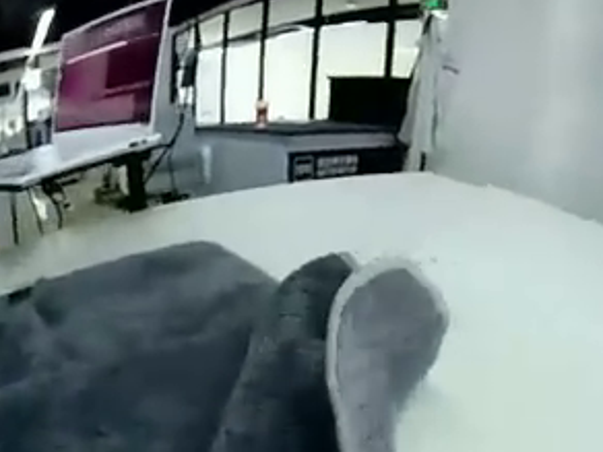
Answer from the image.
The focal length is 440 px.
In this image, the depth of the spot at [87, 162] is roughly 57.9 centimeters.
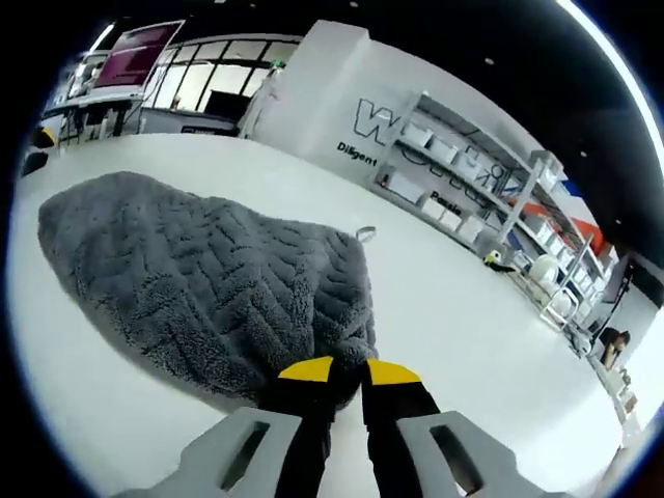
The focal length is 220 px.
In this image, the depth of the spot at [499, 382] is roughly 18.6 centimeters.
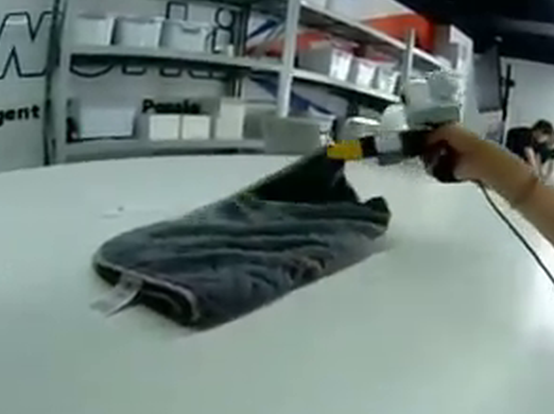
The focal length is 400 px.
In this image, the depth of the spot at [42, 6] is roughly 213.4 centimeters.
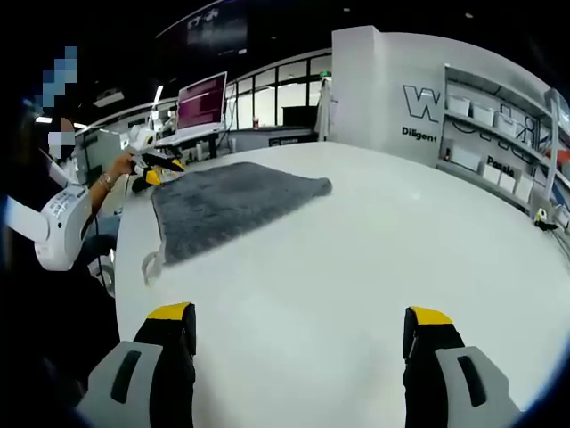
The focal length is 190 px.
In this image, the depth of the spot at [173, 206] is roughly 30.8 centimeters.
